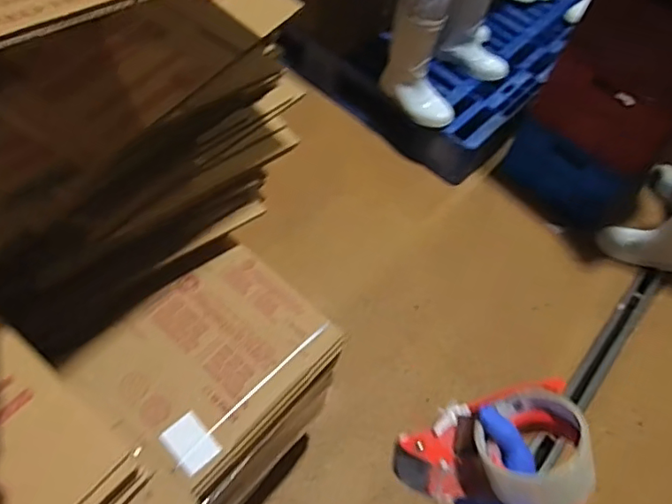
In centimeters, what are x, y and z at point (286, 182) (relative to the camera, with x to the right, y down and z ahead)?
(-14.8, -20.7, 168.1)

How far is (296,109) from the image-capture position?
1.839 m

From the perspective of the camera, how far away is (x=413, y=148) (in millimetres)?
1819

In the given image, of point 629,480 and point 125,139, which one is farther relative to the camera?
point 629,480

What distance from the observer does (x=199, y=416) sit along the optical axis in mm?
772

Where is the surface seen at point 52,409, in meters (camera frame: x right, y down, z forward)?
(-0.247, 0.137, 0.481)

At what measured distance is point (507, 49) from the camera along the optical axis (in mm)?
1891

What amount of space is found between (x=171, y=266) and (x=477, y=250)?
1.058 m

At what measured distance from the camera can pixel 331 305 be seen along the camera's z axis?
1.537 metres

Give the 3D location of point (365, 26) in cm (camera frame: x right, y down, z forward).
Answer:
(8.9, -69.1, 173.6)

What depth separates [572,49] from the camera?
151.8cm

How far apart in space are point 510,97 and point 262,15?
1163 millimetres

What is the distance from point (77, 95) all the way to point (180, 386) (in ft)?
1.341

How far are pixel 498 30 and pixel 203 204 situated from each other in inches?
59.44

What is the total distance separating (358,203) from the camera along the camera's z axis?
1.712 meters

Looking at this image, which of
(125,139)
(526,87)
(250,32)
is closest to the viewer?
(125,139)

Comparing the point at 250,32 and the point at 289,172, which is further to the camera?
the point at 289,172

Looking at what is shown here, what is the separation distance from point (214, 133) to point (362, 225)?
0.908 meters

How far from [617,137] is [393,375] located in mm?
934

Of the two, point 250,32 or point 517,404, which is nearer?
point 517,404

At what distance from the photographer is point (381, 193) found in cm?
175.0

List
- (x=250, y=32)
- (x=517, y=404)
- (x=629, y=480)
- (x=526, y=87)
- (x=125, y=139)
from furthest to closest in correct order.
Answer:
(x=526, y=87), (x=629, y=480), (x=250, y=32), (x=125, y=139), (x=517, y=404)

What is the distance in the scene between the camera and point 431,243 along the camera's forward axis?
65.53 inches
